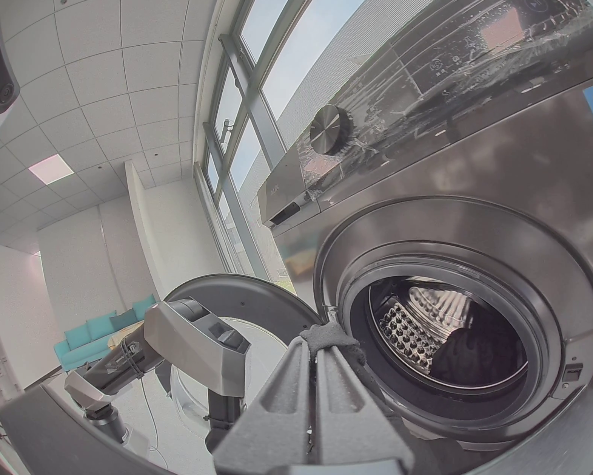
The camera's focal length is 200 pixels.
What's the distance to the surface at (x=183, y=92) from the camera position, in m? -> 2.00m
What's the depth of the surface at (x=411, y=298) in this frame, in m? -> 0.52m
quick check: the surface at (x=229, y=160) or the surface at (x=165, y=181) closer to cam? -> the surface at (x=229, y=160)
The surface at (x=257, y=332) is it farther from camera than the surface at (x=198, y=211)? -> nope
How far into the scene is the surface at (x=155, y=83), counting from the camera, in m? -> 1.64m
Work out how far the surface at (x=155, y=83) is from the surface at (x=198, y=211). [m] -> 2.61m
